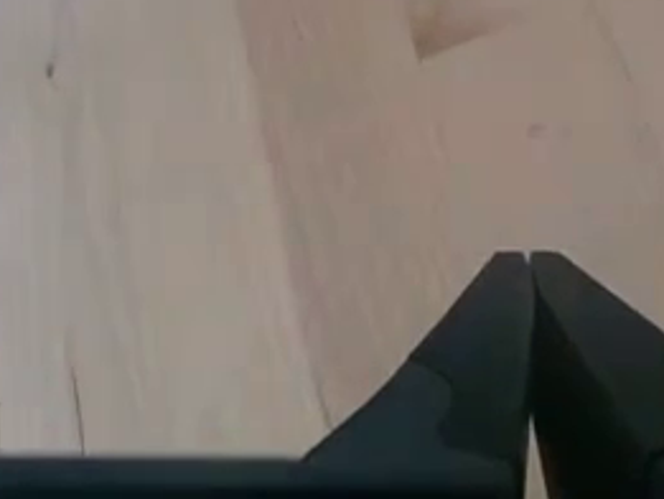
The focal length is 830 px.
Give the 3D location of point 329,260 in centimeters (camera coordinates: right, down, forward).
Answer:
(0.0, 0.2, 20.6)

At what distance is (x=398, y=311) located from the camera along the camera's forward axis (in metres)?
0.196

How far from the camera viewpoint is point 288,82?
22.1 centimetres

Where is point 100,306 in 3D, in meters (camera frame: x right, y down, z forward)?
(-0.060, 0.014, 0.232)

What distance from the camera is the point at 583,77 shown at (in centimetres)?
18.7

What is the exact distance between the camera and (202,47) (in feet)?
0.773

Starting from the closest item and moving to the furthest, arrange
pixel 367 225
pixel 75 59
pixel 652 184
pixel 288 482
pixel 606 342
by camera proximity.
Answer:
pixel 288 482, pixel 606 342, pixel 652 184, pixel 367 225, pixel 75 59

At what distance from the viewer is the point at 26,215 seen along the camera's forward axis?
0.818 feet

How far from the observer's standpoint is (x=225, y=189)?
222 mm

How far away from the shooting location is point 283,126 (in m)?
0.219

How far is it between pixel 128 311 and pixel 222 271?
1.14 inches

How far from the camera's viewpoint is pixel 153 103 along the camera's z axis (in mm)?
239

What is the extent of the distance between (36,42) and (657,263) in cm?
19.6

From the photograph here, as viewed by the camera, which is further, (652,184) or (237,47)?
(237,47)

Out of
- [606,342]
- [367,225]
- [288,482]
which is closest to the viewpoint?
[288,482]

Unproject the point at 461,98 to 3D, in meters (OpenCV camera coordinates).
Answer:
(0.032, -0.037, 0.199)

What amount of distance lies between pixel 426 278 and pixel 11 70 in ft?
0.500

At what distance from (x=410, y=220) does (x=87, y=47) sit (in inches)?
4.69

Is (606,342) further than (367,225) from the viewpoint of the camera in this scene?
No

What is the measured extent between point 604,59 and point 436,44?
1.69 inches

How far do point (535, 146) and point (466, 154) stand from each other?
17 millimetres

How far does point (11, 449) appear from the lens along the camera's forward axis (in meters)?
0.234

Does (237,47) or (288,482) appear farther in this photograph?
(237,47)
